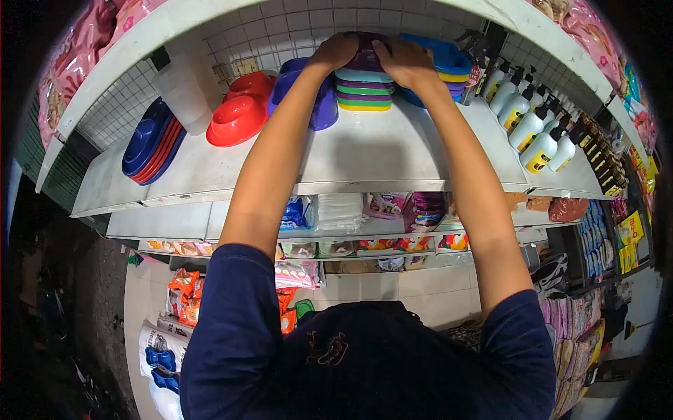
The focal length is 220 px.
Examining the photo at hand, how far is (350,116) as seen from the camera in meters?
0.40

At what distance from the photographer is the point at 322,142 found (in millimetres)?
374

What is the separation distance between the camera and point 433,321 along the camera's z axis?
138.9cm

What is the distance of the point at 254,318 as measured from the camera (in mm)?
175

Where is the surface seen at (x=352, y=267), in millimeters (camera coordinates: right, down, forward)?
(84, 305, 1391)

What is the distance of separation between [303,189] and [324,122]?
14.3 centimetres

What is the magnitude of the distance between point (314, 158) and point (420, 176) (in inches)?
7.18

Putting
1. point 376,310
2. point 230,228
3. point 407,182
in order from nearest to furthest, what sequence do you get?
point 230,228, point 407,182, point 376,310

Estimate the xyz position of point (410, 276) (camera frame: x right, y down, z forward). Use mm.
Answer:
(483, 374, 1380)

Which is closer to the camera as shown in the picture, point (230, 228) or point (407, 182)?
point (230, 228)

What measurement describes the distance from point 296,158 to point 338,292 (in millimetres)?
1276

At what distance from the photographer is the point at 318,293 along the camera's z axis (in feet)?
4.64

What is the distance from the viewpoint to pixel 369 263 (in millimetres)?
1390

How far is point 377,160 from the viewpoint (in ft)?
1.17

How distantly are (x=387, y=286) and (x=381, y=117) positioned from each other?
4.049 ft

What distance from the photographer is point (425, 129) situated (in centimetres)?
38.2

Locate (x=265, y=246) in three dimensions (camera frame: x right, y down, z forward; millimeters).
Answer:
(-87, 30, 242)

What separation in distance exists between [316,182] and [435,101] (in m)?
0.22

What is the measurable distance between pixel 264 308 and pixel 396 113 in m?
0.42

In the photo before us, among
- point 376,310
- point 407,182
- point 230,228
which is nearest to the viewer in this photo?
point 230,228

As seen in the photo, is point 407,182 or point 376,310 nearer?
point 407,182

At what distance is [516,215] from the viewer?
621mm

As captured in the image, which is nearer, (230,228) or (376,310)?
(230,228)
